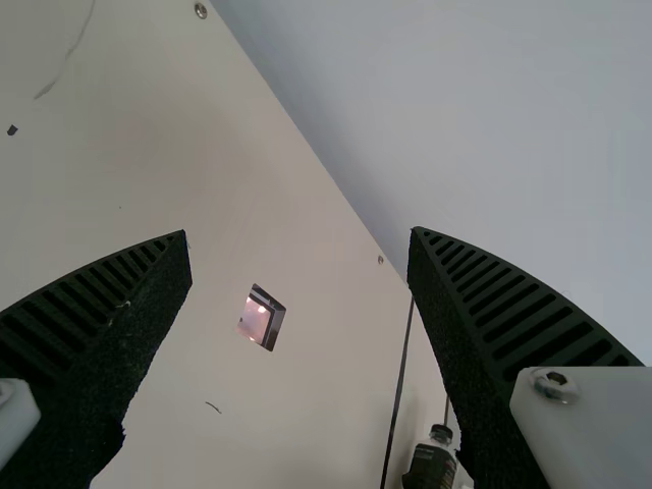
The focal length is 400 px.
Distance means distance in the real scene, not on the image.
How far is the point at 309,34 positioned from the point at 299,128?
123 millimetres

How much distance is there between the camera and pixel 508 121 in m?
0.432

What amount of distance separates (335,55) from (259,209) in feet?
0.583

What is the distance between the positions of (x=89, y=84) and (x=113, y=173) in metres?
0.061

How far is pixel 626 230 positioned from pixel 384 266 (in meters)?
0.325

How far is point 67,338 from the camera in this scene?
82mm

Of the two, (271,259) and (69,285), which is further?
(271,259)

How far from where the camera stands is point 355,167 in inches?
21.14

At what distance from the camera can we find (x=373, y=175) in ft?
1.782

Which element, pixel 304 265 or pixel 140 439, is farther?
pixel 304 265

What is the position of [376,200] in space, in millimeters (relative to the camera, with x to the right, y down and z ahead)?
(74, -55, 582)

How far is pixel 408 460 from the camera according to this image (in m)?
0.679

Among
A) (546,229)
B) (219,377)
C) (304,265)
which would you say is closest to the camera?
(219,377)

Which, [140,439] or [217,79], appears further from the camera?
[217,79]

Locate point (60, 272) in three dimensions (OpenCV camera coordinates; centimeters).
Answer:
(-16.9, 2.2, 25.1)

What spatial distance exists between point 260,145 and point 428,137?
0.201 metres

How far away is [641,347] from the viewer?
0.701 meters

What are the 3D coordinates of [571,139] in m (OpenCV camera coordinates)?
(0.268, -0.108, 0.430)

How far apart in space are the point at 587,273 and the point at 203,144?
1.877 feet

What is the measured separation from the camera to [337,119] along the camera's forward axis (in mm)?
477

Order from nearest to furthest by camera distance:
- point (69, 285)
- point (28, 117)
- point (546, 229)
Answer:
point (69, 285)
point (28, 117)
point (546, 229)

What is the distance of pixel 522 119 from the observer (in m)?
0.426

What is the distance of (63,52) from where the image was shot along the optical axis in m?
0.255
